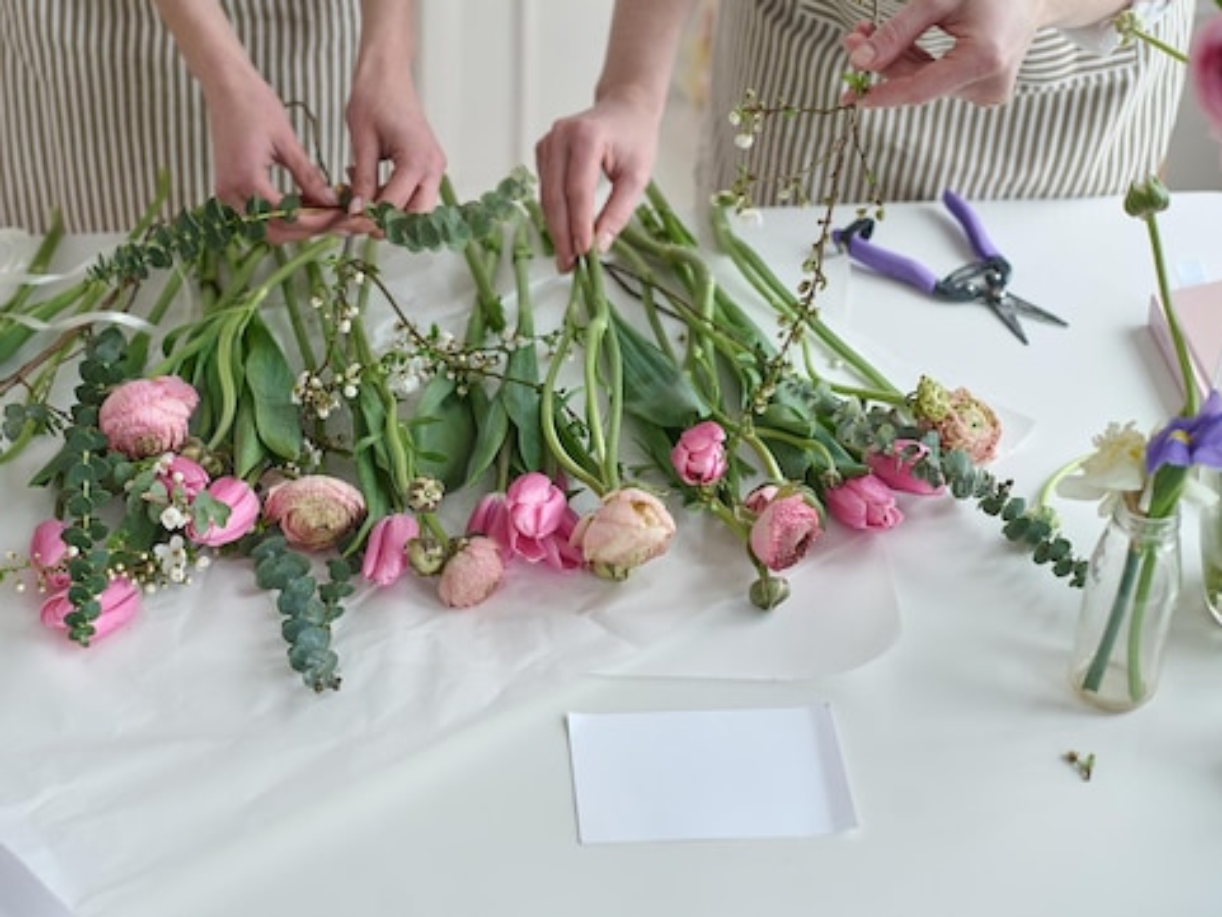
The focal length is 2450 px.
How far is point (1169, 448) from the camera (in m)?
1.265
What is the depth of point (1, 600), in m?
1.440
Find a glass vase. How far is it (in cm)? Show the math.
Location: (1126, 610)
Opposite edges: (1106, 709), (1147, 516)
Apparent size = sqrt((1147 - 1106)**2 + (709 - 516)**2) = 197 px
True size ~ 10.8 cm
Depth = focal length * true size / apparent size = 2450 * 10.8 / 197 = 134.3 cm
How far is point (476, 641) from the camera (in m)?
1.411
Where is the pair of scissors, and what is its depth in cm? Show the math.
Location: (956, 283)
Opposite edges: (834, 229), (1065, 321)
Apparent size = sqrt((1065 - 834)**2 + (321 - 229)**2) = 249 px
True size ~ 17.1 cm
Depth = focal length * true size / apparent size = 2450 * 17.1 / 249 = 168.3 cm
